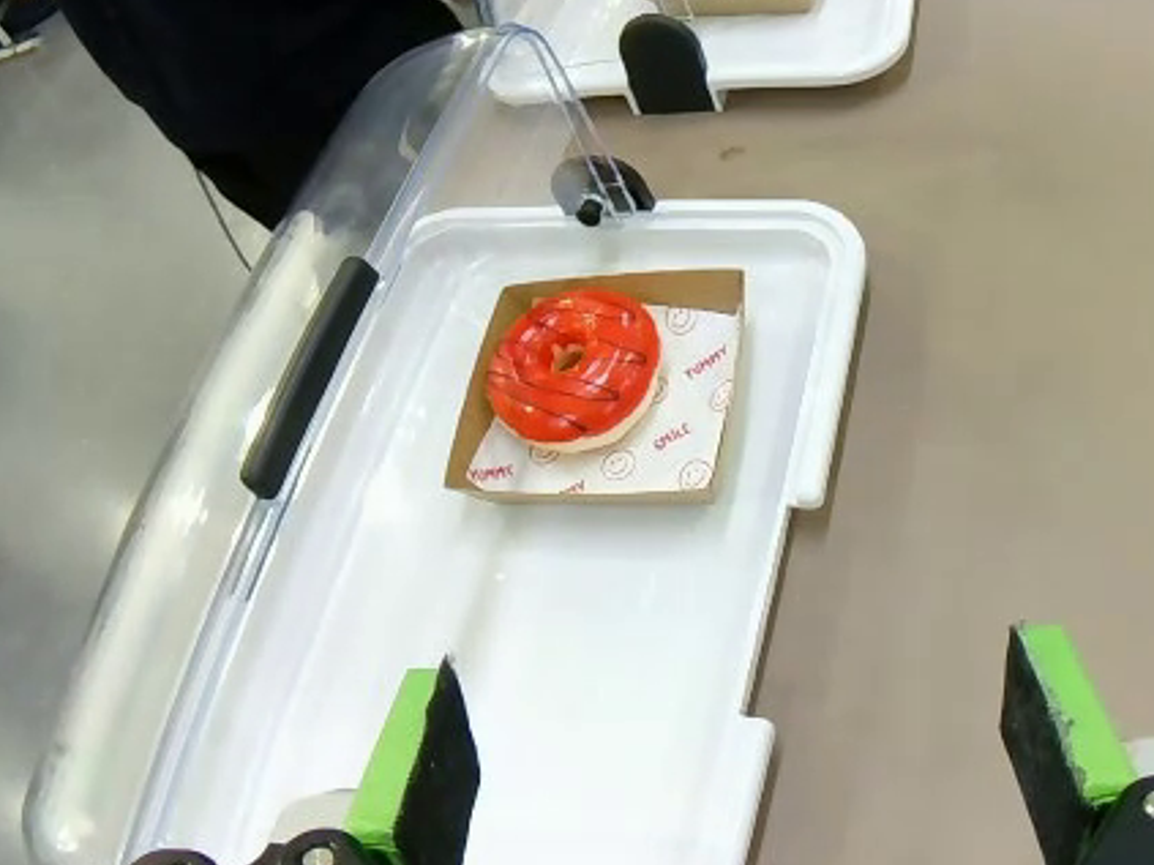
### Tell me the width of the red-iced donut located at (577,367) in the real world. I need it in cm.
About 8.3 cm.

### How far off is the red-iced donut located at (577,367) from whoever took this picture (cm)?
About 49.9 cm.

